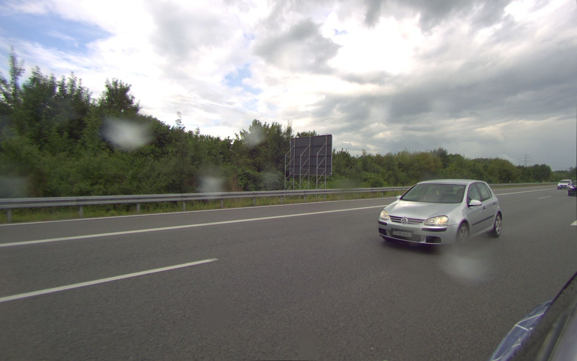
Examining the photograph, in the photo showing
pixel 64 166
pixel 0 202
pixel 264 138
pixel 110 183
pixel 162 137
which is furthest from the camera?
pixel 264 138

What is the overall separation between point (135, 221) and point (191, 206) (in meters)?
5.08

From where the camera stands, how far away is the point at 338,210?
13.5 meters

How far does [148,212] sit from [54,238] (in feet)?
16.7

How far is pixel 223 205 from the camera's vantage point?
15.3 meters

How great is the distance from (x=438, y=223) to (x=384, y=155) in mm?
49643

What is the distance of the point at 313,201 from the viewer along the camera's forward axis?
18677 mm

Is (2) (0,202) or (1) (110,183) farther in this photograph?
(1) (110,183)

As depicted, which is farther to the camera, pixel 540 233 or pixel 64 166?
pixel 64 166

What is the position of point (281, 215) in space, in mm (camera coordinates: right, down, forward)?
(-121, 1433, 11678)

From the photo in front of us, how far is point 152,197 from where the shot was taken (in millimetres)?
12985

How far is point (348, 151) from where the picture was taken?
49.3 meters

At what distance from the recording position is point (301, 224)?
9489 millimetres

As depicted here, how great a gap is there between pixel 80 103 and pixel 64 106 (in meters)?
1.68

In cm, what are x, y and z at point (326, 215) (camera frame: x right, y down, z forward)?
(165, 146, 1168)

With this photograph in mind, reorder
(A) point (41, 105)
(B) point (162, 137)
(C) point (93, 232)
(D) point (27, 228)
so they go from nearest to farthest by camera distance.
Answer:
(C) point (93, 232) → (D) point (27, 228) → (A) point (41, 105) → (B) point (162, 137)

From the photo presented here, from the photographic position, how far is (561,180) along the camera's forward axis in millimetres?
52048

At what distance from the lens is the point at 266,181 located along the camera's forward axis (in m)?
32.2

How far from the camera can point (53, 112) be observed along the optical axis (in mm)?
22493

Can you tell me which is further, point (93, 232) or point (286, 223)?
point (286, 223)

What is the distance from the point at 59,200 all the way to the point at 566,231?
53.9 ft

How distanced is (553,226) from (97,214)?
16.1 m

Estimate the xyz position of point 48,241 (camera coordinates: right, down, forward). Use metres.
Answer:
(-5.33, 1.39, 6.74)
